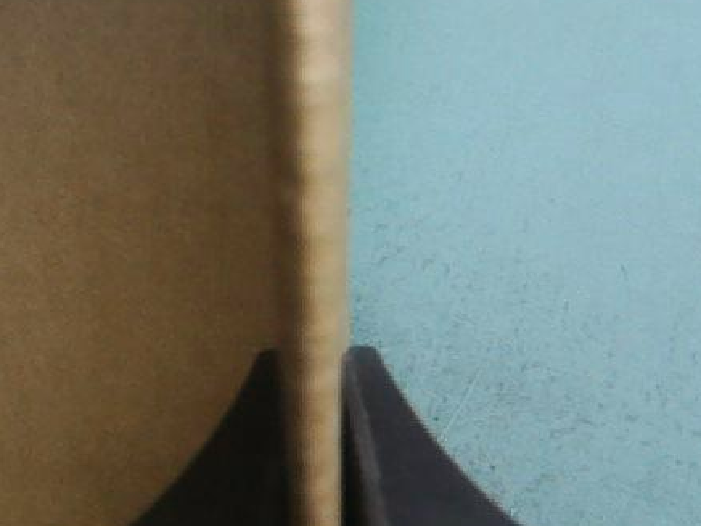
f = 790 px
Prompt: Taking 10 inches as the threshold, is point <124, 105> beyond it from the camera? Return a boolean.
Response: false

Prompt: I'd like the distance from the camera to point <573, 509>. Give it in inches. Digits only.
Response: 14.4

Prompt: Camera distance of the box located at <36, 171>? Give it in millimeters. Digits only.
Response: 166

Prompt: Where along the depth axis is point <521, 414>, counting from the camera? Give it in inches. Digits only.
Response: 14.8

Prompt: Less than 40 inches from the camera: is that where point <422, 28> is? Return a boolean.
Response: true

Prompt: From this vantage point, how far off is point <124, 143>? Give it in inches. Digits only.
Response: 6.4

